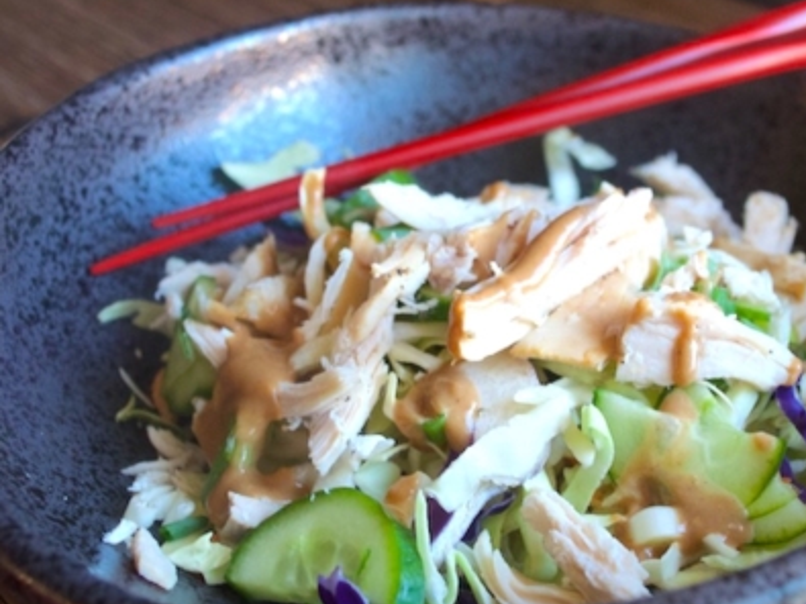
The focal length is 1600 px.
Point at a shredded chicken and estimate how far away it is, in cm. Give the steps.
Pixel: (354, 364)
Edges: (309, 451), (415, 245)
Size in pixels = sqrt((415 - 309)**2 + (451 - 245)**2) = 232 px
True size ~ 4.6 cm
Distance from the camera = focal length * true size / size in pixels = 1600 * 4.6 / 232 = 31.7 cm
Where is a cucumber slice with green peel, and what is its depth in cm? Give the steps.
Pixel: (329, 549)
Edges: (235, 549), (419, 560)
Size in pixels = sqrt((419 - 235)**2 + (560 - 549)**2) = 184 px
True size ~ 3.4 cm
Distance from the camera = focal length * true size / size in pixels = 1600 * 3.4 / 184 = 29.6 cm
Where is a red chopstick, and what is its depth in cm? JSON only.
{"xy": [605, 80], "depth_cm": 36.7}
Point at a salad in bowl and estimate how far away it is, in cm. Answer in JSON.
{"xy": [517, 398], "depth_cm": 30.9}
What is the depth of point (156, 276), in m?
0.375
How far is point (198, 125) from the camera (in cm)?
39.2
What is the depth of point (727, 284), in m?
0.334
